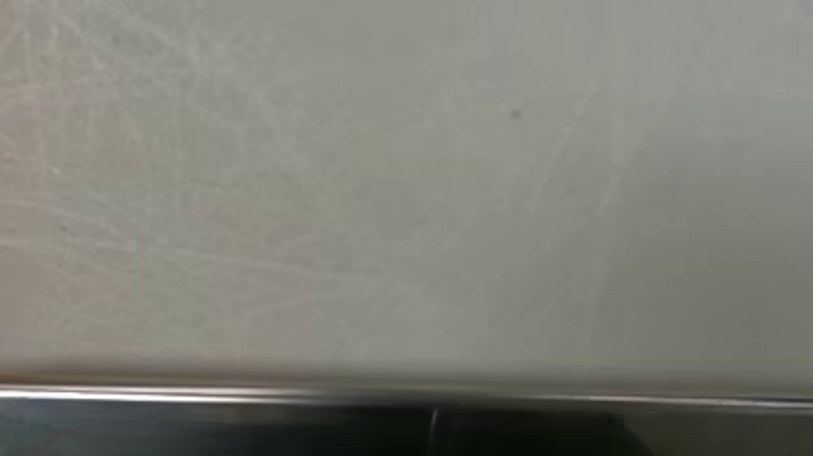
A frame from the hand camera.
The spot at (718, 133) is 0.0 cm above the table.
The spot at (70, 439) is 2.9 cm above the table.
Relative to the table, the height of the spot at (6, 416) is 2.9 cm.
